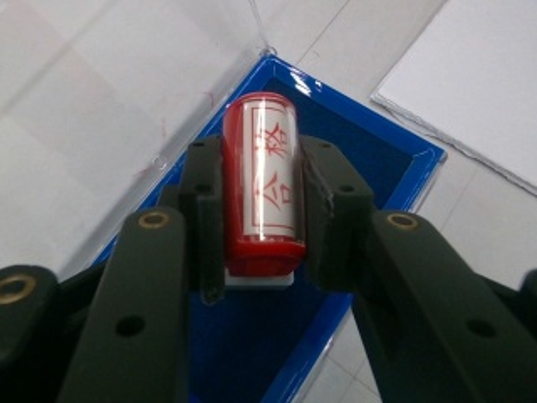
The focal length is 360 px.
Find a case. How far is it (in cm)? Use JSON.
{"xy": [383, 170], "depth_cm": 13.8}
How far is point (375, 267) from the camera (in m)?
0.075
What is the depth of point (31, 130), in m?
0.168
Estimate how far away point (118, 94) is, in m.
0.171
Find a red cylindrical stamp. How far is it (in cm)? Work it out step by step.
Location: (262, 185)
Endpoints: (260, 92), (265, 279)
Size in the image = sqrt((265 - 260)^2 + (279 - 92)^2) = 187 px
True size ≈ 5.5 cm
Depth = focal length * true size / size in the image = 360 * 5.5 / 187 = 10.6 cm
